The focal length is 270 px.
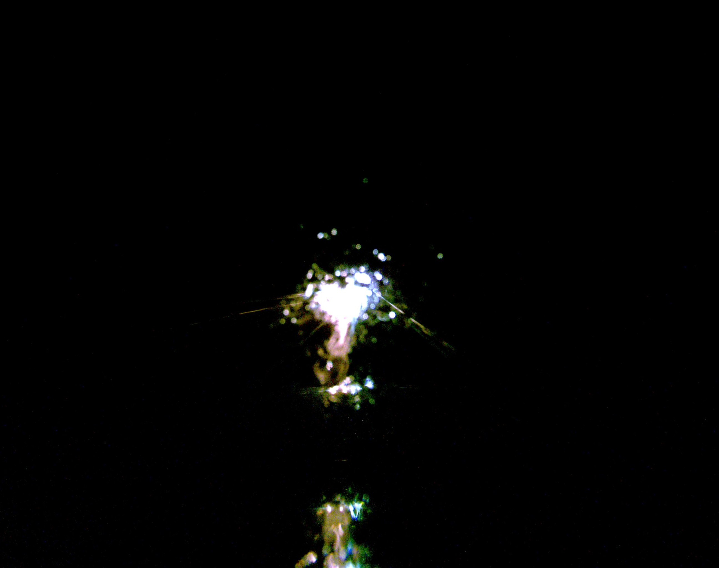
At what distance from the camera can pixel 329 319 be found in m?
12.3

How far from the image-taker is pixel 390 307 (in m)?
18.3

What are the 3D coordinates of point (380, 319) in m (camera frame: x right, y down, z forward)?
(3.42, 7.90, 57.58)

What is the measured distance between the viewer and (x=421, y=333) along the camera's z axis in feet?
27.8

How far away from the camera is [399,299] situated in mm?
22303

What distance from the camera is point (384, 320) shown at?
57.6 m

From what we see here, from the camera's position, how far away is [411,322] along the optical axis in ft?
34.6

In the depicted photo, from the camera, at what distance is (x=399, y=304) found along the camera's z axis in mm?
19136

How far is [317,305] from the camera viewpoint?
35265mm

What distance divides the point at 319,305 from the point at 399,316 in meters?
23.4

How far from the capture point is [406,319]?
38.1ft

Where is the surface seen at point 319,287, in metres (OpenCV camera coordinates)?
(-6.88, 0.75, 41.17)

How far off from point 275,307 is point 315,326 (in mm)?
12067

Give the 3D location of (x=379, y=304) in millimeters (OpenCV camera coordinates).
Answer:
(3324, 4786, 57914)
